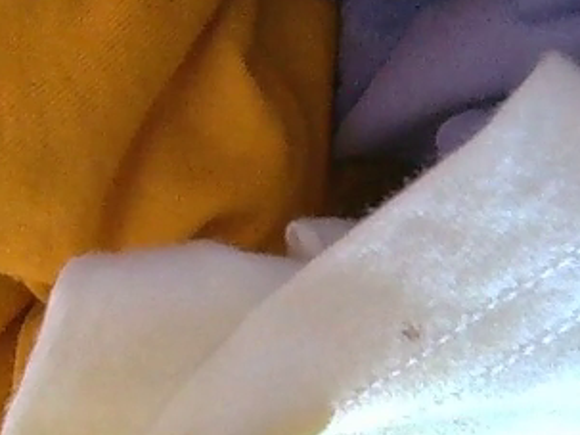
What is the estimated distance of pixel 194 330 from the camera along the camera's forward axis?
0.307 ft

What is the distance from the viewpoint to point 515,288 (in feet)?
0.265

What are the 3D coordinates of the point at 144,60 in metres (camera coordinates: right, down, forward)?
(-0.019, -0.020, 0.095)

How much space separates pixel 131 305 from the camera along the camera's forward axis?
0.308ft

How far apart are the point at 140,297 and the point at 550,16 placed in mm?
59

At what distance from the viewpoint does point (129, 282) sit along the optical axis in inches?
3.73

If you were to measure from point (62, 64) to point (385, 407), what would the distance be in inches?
2.15

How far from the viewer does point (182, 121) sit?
101 mm

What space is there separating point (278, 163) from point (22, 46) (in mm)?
38

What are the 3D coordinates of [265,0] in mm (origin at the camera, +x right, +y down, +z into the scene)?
(-4, -34, 117)

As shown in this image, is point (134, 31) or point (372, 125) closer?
point (134, 31)

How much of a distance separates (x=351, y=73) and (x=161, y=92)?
3.7 centimetres

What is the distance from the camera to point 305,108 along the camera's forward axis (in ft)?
0.380

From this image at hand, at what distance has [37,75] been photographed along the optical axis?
0.086 meters

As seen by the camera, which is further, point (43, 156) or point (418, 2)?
point (418, 2)

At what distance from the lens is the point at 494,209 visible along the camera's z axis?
0.262 feet

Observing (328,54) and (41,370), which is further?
(328,54)

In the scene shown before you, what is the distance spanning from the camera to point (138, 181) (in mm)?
99

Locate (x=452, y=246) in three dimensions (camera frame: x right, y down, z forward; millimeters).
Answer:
(17, 3, 81)

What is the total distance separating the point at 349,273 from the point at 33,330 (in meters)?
0.054
